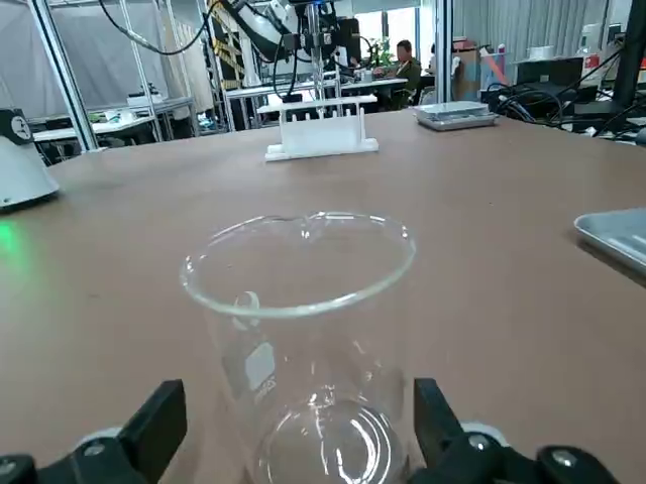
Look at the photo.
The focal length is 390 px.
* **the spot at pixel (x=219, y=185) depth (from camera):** 0.64m
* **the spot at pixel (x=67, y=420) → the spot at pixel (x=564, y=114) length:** 0.94m
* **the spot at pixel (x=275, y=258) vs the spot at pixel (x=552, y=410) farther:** The spot at pixel (x=275, y=258)
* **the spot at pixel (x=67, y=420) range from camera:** 0.20m
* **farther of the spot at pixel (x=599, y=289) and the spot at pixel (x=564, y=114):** The spot at pixel (x=564, y=114)
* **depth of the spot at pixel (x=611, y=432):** 0.16m
